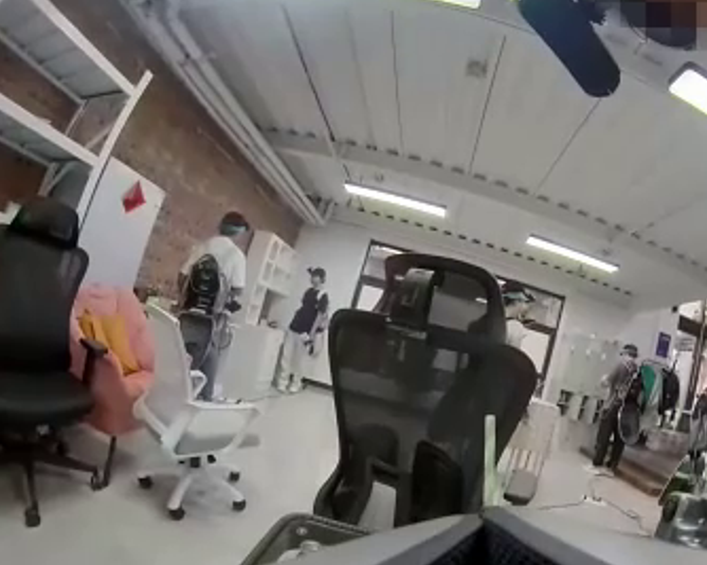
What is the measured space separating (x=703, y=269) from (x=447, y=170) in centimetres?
333.0

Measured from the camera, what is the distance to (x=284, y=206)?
4.774 meters

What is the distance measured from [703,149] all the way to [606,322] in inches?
115.21

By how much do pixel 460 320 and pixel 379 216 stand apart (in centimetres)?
431.4

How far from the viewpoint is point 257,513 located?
1319 millimetres

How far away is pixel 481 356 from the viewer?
0.564 metres

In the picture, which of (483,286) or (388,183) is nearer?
(483,286)

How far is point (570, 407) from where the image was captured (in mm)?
3085

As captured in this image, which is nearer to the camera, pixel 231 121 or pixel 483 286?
pixel 483 286

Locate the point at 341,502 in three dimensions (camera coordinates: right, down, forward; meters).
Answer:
(-0.066, 0.563, 0.734)

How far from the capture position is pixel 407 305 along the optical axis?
634mm

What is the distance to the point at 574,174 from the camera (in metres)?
2.427

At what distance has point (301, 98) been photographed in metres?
3.005

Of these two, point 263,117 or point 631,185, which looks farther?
point 263,117

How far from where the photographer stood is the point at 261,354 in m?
3.615

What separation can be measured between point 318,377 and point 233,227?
2067mm

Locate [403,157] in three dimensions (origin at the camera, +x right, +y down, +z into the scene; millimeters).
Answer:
(461, -1319, 3388)
